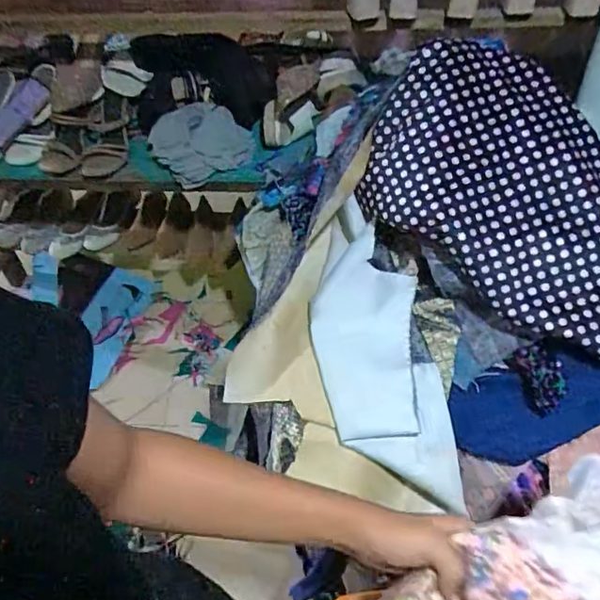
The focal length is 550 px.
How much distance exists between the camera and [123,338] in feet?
5.245

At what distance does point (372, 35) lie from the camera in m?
1.047

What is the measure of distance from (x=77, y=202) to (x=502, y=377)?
1223mm

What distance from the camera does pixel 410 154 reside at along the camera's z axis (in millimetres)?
761

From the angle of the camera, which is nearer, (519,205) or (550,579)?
(550,579)

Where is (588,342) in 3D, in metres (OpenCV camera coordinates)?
(0.366, 0.054, 0.713)

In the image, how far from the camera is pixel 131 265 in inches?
68.93

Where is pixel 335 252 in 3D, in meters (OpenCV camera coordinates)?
(0.055, -0.073, 0.857)

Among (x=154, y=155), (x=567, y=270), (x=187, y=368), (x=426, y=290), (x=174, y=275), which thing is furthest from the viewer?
(x=174, y=275)

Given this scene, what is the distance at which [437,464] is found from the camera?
2.455ft

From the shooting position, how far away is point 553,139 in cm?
75.1

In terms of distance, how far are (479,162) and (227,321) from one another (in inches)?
41.73

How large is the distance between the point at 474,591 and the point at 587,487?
6.24 inches

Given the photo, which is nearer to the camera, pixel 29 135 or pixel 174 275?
pixel 29 135

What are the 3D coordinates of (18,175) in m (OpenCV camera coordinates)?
(-0.628, -0.277, 1.199)

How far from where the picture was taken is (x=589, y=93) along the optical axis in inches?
37.81

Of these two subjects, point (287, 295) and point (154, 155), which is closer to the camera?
point (287, 295)

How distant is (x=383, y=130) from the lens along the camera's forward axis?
2.653 ft

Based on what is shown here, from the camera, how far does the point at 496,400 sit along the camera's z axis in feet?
2.508

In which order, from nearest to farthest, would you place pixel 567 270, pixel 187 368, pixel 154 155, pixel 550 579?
pixel 550 579 → pixel 567 270 → pixel 154 155 → pixel 187 368

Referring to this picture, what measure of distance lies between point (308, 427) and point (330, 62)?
749mm

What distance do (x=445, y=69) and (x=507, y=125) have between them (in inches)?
4.57

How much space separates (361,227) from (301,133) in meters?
0.410
